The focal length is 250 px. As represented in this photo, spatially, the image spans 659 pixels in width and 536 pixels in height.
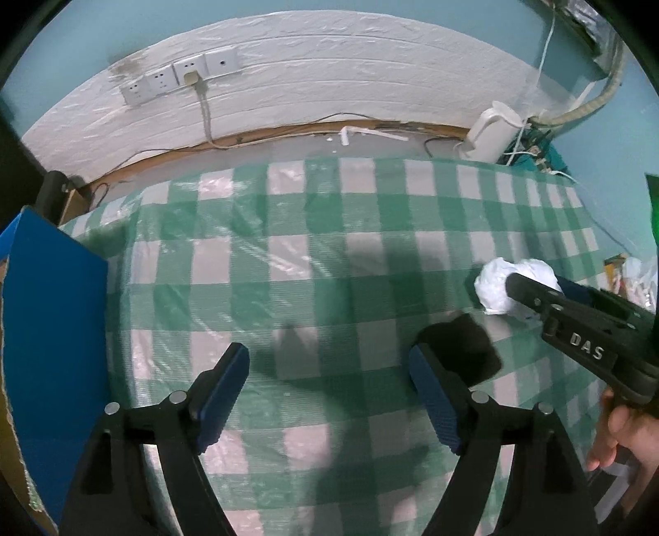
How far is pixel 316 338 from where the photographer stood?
0.174 metres

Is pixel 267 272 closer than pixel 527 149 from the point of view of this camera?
Yes

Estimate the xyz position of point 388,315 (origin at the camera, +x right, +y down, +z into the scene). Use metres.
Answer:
(0.046, 0.028, 0.186)

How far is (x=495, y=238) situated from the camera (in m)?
0.214

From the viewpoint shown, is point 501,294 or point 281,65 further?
point 281,65

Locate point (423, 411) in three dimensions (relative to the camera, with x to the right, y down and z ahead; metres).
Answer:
(0.073, 0.103, 0.166)

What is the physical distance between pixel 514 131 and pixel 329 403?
33.78 inches

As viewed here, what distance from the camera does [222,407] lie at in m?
0.078

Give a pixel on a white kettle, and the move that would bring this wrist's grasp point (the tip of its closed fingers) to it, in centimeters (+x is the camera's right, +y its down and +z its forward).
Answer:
(494, 132), offset (50.8, -48.0, 42.2)

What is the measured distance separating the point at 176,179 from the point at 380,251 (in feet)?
0.609

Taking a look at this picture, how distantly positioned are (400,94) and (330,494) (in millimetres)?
889

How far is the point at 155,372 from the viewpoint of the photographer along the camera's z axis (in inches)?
5.42

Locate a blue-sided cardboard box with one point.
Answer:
(49, 351)

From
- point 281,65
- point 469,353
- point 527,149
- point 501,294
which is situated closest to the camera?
point 501,294

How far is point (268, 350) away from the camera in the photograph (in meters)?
0.166

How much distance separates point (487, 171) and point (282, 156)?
0.606m

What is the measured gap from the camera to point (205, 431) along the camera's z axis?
0.063 m

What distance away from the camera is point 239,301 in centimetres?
17.1

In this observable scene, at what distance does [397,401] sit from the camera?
167mm
